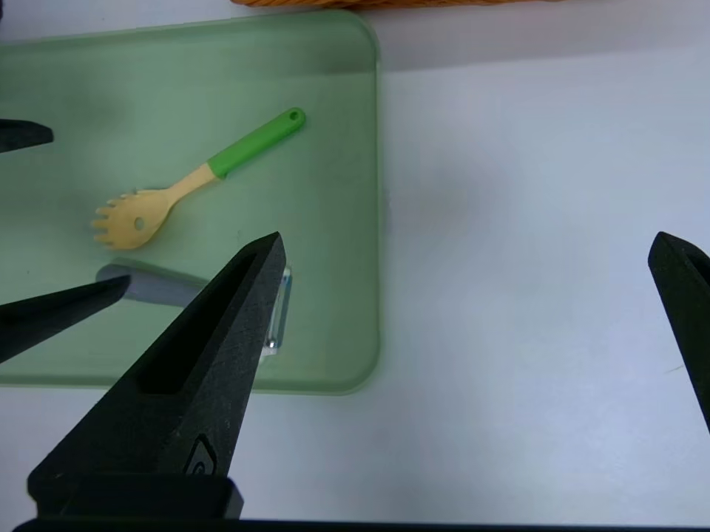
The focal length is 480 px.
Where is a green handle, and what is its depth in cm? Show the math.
Location: (287, 123)
Opposite edges: (212, 171), (302, 111)
Size in the image = sqrt((302 - 212)**2 + (171 - 111)**2) = 108 px
Physical size ~ 7.7 cm
Depth = focal length * physical size / size in the image = 480 * 7.7 / 108 = 34.2 cm
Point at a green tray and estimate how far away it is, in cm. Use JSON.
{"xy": [145, 97], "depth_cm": 36.5}
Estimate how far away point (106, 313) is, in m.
0.37
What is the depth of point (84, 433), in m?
0.07
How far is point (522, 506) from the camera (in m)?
0.32
